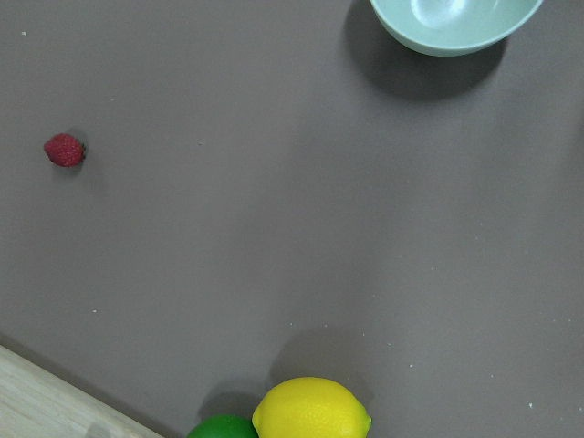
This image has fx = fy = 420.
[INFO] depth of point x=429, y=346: 35.5 cm
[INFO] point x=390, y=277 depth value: 36.2 cm
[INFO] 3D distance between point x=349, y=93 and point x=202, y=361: 27.6 cm
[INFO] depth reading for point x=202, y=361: 38.6 cm
